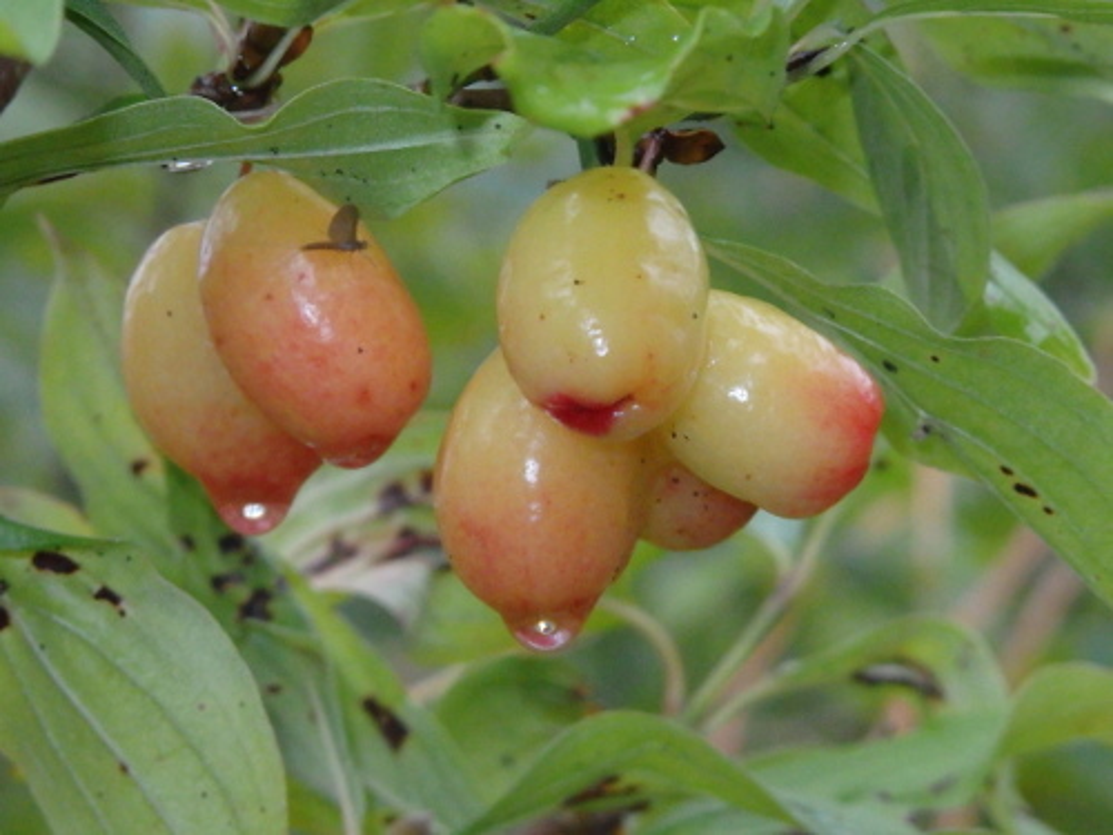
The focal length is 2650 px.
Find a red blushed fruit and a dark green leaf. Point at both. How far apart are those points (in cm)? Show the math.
Red blushed fruit: at (203, 395), depth ≈ 15.8 cm
Dark green leaf: at (922, 190), depth ≈ 16.8 cm
Offset in the image plane ≈ 4.6 cm
Depth offset = 16.8 − 15.8 = 1.0 cm
Total distance = √(offset in the image plane² + depth offset²) = √(4.6² + 1.0²) = 4.7 cm
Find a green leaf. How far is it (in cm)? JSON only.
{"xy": [96, 404], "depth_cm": 19.7}
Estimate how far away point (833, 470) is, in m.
0.151
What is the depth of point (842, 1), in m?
0.160
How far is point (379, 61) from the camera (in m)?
0.270
